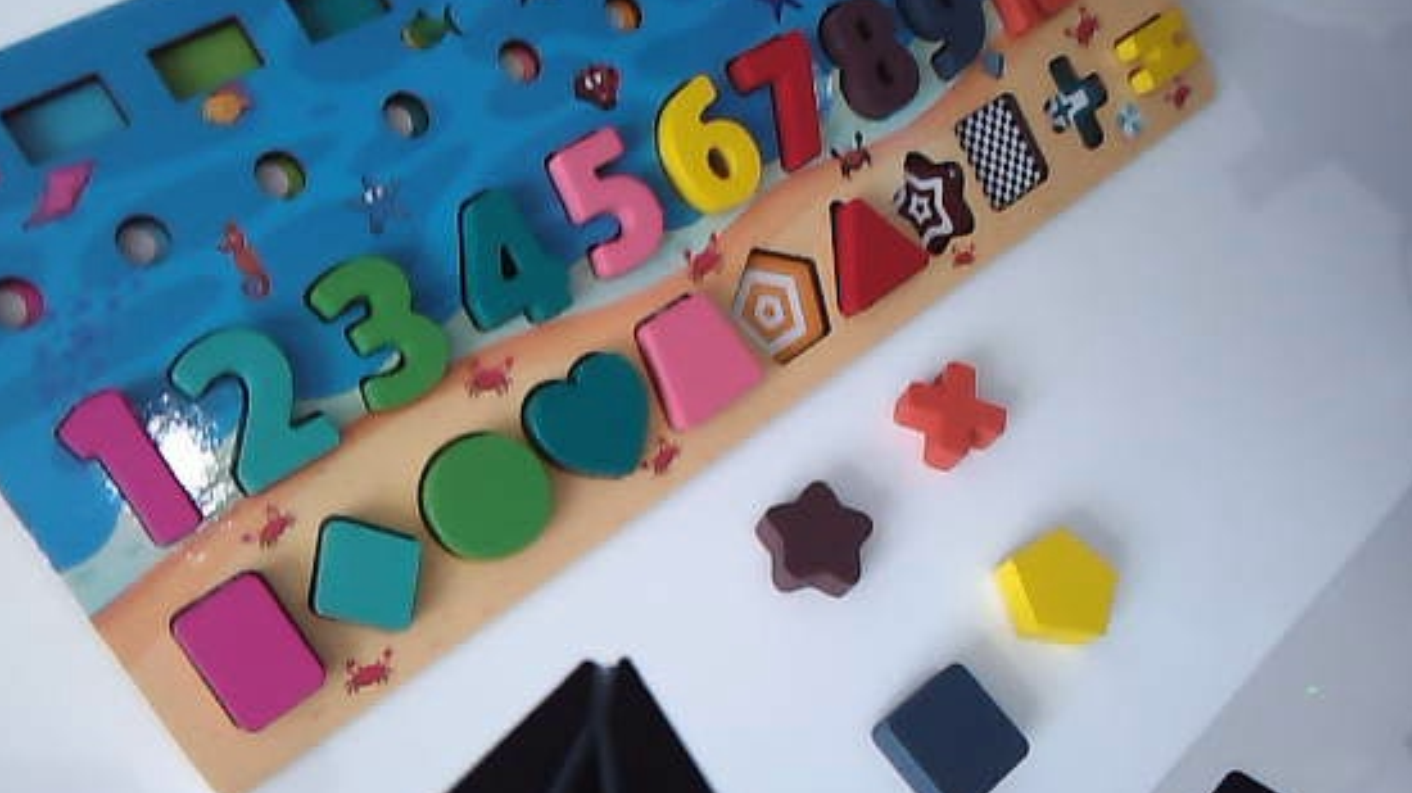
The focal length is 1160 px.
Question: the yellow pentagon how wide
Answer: 0.038 meters

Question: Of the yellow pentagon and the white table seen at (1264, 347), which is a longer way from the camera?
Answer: The white table

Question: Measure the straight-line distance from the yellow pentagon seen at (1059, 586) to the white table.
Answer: 0.138 meters

